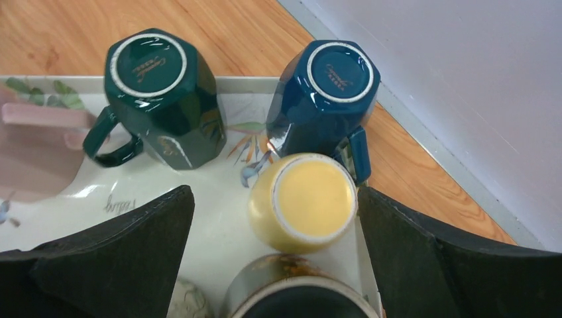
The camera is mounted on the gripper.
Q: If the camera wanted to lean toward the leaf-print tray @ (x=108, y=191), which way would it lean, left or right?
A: left
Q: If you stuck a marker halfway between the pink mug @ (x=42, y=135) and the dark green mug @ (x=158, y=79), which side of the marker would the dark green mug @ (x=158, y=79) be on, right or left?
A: right
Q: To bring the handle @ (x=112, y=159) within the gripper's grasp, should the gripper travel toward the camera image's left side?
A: yes
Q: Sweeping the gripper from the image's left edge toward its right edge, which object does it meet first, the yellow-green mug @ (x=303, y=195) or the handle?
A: the handle
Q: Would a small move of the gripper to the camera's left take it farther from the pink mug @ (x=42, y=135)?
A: no
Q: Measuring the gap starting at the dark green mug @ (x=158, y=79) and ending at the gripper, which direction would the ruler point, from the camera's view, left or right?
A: right
